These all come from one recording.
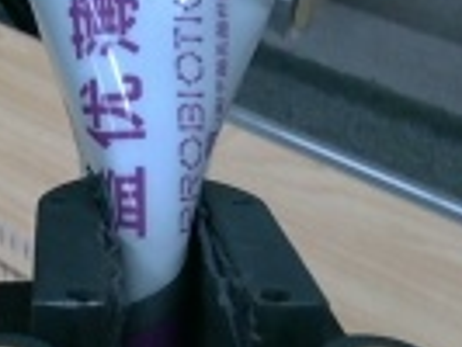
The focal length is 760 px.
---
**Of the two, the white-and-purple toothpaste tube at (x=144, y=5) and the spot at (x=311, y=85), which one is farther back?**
The spot at (x=311, y=85).

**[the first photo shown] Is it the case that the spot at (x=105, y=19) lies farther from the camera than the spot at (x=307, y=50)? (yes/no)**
No.

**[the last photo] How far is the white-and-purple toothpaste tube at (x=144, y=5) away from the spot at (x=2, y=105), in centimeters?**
About 41.5 centimetres.

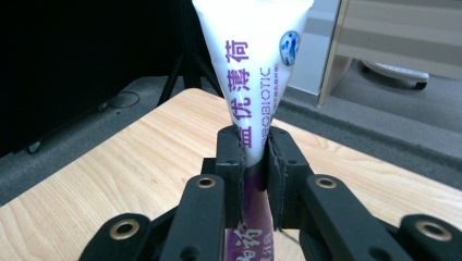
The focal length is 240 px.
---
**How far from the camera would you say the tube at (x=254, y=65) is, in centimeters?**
About 7.9 centimetres.

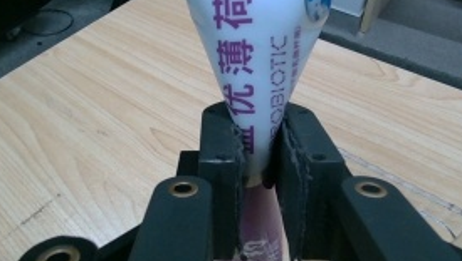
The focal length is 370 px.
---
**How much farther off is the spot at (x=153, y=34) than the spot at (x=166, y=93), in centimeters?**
About 5.8 centimetres.

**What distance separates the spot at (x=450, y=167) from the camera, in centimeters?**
About 25.9 centimetres.

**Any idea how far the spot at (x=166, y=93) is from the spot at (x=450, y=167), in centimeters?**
About 22.4 centimetres.

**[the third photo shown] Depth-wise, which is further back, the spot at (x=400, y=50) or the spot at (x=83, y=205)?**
The spot at (x=400, y=50).

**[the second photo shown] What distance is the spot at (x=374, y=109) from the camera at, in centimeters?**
About 134.4 centimetres.

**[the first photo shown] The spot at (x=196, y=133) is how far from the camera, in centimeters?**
About 8.7 centimetres.

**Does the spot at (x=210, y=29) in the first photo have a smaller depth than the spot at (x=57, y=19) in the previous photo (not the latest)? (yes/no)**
Yes.

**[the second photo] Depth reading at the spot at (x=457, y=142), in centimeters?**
About 112.6 centimetres.

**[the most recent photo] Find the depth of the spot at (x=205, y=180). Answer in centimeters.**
About 7.8 centimetres.

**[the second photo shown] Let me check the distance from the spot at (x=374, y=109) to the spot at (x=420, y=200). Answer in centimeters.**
About 123.8 centimetres.

